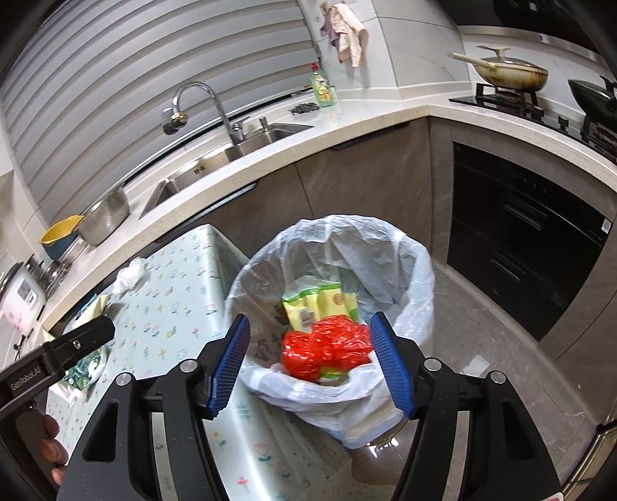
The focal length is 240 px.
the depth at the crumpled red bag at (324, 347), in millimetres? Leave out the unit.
276
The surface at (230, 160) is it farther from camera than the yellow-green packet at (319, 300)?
Yes.
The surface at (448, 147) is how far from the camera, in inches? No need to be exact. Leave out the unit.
26
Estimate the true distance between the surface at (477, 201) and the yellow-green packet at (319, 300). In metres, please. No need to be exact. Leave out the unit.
0.70
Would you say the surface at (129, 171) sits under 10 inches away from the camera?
No.
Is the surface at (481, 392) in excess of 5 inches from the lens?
No.
